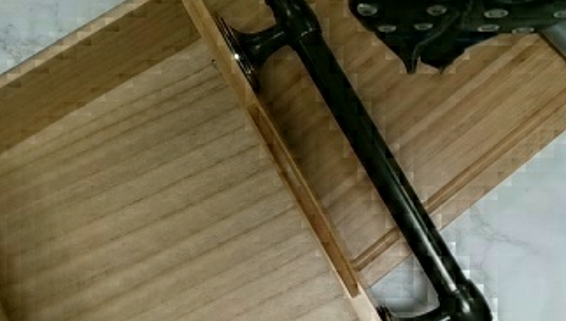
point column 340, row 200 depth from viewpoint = 41.9 cm
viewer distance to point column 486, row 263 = 40.6 cm
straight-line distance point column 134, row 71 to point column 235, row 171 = 11.4 cm
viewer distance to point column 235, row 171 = 42.6 cm
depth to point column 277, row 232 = 41.5 cm
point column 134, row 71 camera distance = 43.8 cm
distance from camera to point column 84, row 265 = 43.4 cm
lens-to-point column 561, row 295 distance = 39.5 cm
